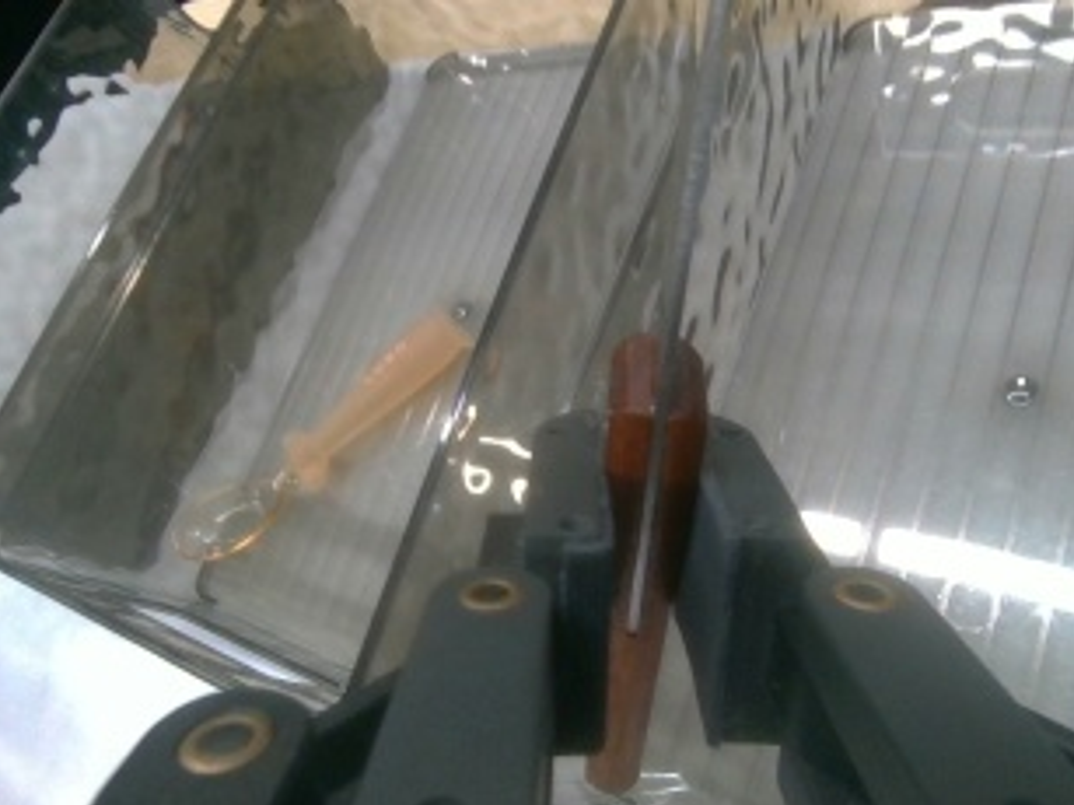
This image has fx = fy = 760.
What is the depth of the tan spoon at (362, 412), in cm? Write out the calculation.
Physical size ≈ 13.5 cm
Endpoints: (182, 555), (465, 331)
Size in the image = √((465 - 182)² + (555 - 331)²) = 361 px
Distance from the camera = focal length · physical size / size in the image = 760 · 13.5 / 361 = 28.4 cm
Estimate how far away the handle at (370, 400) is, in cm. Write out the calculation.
Physical size ≈ 8.2 cm
Endpoints: (290, 474), (455, 322)
Size in the image = √((455 - 290)² + (474 - 322)²) = 224 px
Distance from the camera = focal length · physical size / size in the image = 760 · 8.2 / 224 = 27.8 cm
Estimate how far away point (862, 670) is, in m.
0.059
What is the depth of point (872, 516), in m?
0.193
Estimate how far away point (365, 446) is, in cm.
27.5
